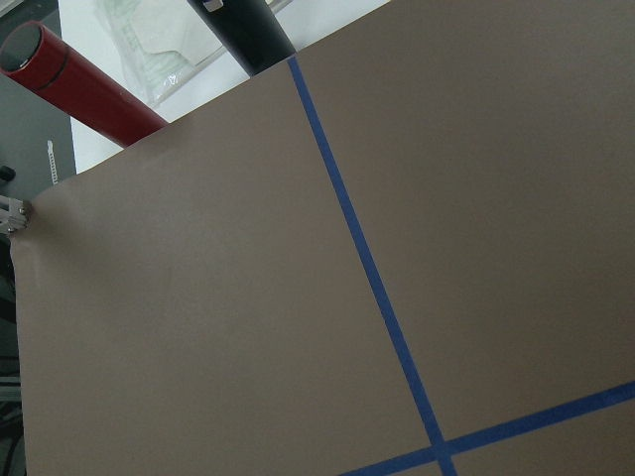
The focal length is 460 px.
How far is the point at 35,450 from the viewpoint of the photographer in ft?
1.414

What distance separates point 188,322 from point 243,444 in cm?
11.4

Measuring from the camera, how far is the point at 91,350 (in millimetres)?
437

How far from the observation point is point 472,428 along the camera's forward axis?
0.313 metres

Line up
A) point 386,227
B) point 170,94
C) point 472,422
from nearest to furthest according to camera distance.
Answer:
point 472,422 → point 386,227 → point 170,94

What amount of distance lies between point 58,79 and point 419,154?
310 millimetres

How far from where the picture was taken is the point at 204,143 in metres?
0.448

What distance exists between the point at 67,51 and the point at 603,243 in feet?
1.461

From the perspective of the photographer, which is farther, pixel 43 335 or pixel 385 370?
pixel 43 335

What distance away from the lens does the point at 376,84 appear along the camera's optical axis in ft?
1.312

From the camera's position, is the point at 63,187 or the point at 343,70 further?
the point at 63,187

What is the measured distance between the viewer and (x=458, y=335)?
0.331 metres

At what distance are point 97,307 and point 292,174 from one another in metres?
0.230

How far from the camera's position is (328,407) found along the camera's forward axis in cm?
35.0

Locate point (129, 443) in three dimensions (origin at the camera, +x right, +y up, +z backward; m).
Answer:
(-0.164, -0.176, -0.400)

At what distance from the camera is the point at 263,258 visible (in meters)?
0.398

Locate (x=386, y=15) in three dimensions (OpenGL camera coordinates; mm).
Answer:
(61, 202, -412)

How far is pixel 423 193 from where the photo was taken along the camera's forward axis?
36.4 centimetres

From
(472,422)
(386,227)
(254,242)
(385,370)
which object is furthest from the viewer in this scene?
(254,242)

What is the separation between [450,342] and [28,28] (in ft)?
1.391

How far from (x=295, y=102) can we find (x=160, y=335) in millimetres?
245

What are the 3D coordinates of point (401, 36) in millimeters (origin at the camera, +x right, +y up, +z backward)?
(73, 179, -402)

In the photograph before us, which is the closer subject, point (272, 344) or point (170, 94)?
point (272, 344)
